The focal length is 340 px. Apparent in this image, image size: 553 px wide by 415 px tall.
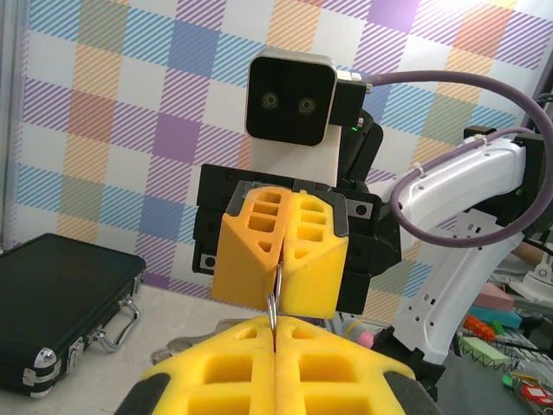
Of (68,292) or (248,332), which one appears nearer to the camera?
(248,332)

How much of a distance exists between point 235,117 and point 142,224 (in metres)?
0.31

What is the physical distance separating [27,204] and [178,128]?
0.37 m

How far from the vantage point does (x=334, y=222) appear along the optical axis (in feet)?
0.47

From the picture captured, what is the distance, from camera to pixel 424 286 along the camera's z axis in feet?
1.49

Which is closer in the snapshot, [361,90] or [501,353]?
[361,90]

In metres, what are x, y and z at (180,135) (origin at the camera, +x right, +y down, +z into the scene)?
(-0.197, -0.148, 0.698)

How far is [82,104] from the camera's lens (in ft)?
2.23

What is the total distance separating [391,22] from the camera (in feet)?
2.15

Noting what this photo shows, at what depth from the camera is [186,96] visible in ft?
2.23

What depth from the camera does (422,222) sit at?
0.33 m

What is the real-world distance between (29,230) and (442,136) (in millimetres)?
913

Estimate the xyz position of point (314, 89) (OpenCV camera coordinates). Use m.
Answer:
(0.018, -0.058, 0.167)

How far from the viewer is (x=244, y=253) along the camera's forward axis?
4.60 inches

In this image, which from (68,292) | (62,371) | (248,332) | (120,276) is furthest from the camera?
(120,276)

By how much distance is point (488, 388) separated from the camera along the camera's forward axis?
0.66 meters

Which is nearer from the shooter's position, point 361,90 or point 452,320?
point 361,90

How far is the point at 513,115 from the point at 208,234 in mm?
774

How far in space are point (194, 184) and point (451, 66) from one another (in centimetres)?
57.4

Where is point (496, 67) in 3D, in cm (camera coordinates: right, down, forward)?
(44.2, -28.2, 68.4)

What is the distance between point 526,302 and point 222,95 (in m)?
1.07

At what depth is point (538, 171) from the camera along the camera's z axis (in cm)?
35.4

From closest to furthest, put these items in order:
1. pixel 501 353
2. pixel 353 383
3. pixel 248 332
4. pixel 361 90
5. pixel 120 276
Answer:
pixel 353 383, pixel 248 332, pixel 361 90, pixel 120 276, pixel 501 353
